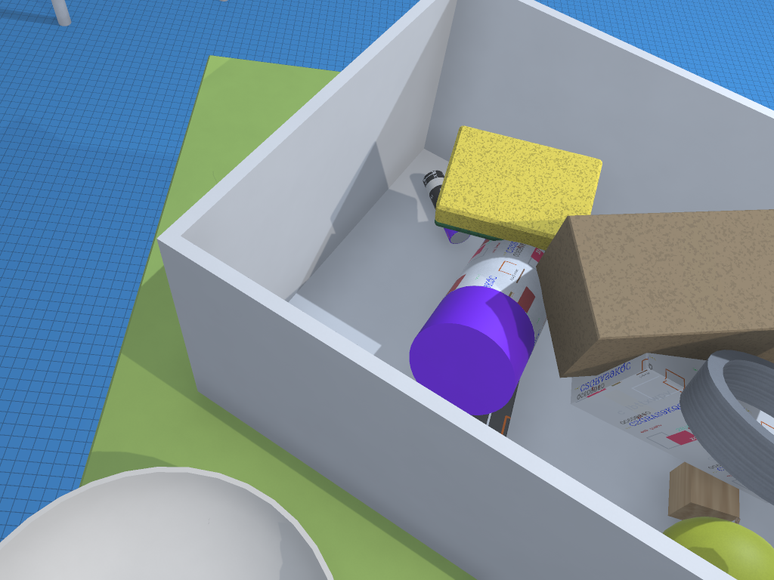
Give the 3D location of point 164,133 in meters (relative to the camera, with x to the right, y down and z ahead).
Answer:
(-0.472, -0.333, 1.448)

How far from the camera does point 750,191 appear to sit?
466 millimetres

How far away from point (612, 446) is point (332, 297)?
0.225 m

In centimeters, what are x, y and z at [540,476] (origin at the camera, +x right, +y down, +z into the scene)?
(6.2, 7.6, 27.8)

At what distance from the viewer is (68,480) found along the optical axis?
40.82 inches

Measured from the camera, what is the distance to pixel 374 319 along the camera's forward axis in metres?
0.506

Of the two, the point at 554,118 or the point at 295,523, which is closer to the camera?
the point at 295,523

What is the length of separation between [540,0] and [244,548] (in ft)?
6.016

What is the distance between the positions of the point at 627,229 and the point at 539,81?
0.607ft

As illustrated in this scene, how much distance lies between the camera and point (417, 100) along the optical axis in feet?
1.723

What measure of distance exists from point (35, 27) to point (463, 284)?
1.589 meters

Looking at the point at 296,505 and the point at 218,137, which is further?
the point at 218,137

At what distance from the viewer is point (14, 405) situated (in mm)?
1090

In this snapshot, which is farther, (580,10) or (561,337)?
(580,10)

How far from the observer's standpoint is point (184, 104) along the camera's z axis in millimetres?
1502

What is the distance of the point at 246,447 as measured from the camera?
17.50 inches

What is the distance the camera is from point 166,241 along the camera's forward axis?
320 mm
